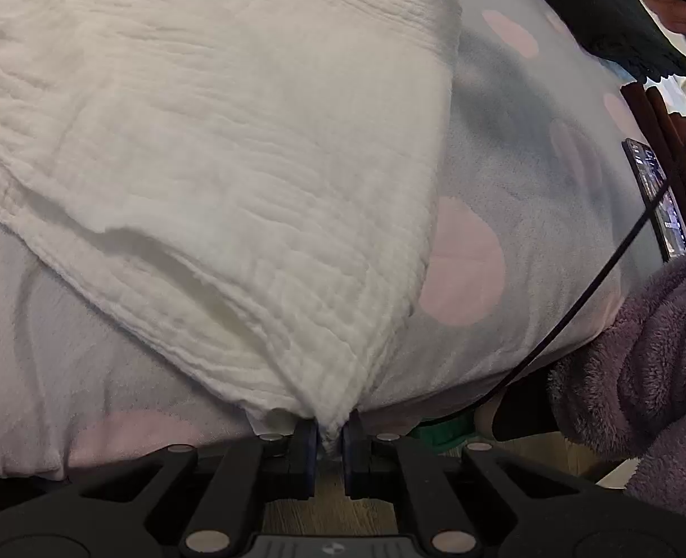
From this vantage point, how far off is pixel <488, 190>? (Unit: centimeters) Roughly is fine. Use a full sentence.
Along the camera's viewing axis, pixel <488, 190> is 25 cm out.
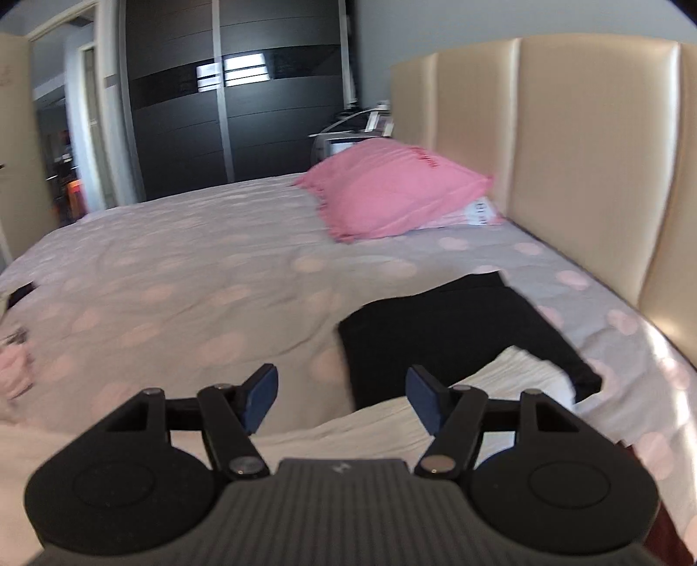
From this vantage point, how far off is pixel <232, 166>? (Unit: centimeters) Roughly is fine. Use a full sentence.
Along the camera's viewing axis, pixel <232, 166> is 218 cm out.
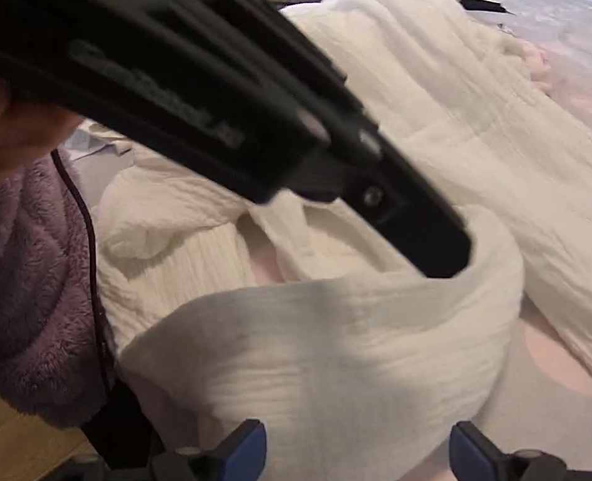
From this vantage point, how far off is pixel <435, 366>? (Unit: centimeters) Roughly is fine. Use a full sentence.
Along the camera's viewing axis, pixel <435, 366> is 19 cm out.
